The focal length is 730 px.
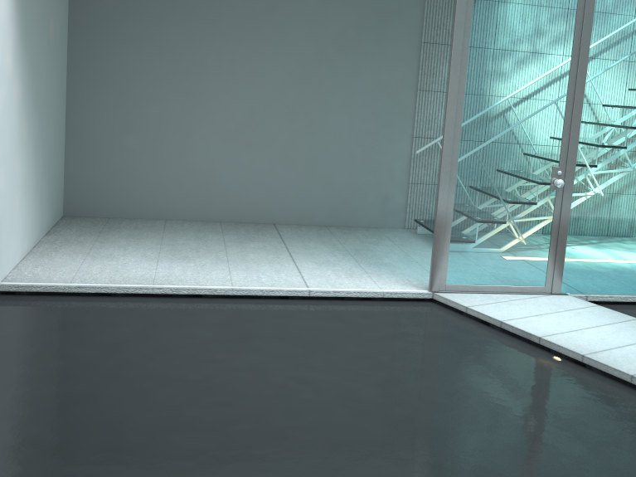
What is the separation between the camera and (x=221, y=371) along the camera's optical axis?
3226mm

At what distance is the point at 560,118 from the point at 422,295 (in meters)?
1.37

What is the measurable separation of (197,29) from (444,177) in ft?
8.59

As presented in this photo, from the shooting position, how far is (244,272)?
4625 mm

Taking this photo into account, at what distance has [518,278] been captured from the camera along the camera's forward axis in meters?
4.56

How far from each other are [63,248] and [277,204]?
74.8 inches

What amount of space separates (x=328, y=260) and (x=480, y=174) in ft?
4.15

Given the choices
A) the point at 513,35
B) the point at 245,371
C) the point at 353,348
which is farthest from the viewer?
the point at 513,35

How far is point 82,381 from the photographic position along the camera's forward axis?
3036 millimetres

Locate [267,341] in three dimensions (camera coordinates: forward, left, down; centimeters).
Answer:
(362, 24, 50)

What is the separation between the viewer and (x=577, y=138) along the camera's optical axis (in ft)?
14.5

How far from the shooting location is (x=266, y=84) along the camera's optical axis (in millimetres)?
5994

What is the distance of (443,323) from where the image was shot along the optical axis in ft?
13.4

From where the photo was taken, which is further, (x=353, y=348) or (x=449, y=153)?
(x=449, y=153)

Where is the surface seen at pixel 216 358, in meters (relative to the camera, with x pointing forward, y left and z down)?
(3.36, 0.45, 0.54)

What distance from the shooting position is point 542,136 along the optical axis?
4.39 m

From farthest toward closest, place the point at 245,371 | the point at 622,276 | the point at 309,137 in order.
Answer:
the point at 309,137, the point at 622,276, the point at 245,371

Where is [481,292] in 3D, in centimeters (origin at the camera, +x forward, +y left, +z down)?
(453, -101, 33)

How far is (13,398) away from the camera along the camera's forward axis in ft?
9.34

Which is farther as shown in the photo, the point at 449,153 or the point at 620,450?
the point at 449,153

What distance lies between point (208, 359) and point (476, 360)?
4.15 feet

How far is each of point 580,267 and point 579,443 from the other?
2.05 m

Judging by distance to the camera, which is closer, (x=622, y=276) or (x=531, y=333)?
(x=531, y=333)
